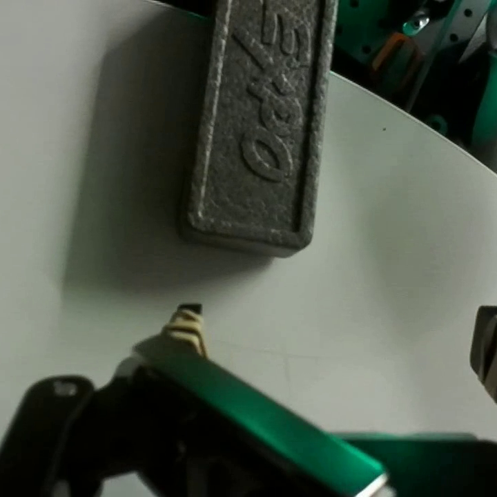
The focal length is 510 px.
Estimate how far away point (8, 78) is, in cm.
20.9
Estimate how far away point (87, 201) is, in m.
0.208
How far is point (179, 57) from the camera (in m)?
0.223
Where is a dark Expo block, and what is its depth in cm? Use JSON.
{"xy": [255, 131], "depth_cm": 19.5}
